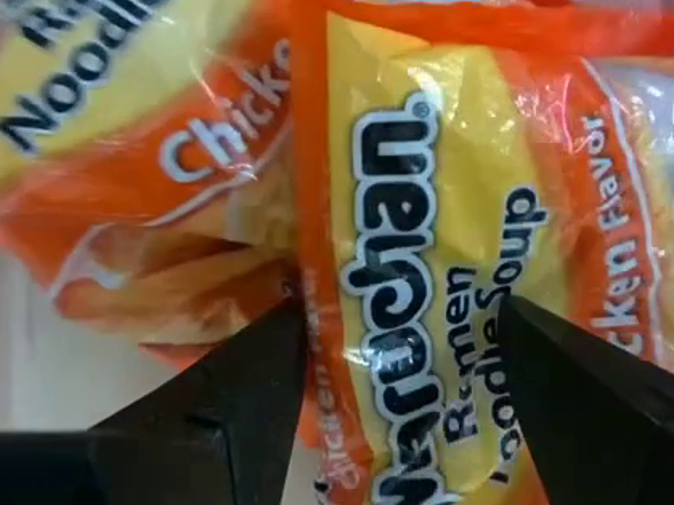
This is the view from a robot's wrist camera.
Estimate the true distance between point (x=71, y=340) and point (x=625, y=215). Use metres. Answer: ~0.140 metres
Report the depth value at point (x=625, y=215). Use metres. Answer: ~0.098 metres
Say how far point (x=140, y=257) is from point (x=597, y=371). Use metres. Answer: ~0.081 metres
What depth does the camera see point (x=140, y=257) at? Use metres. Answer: ~0.102 metres
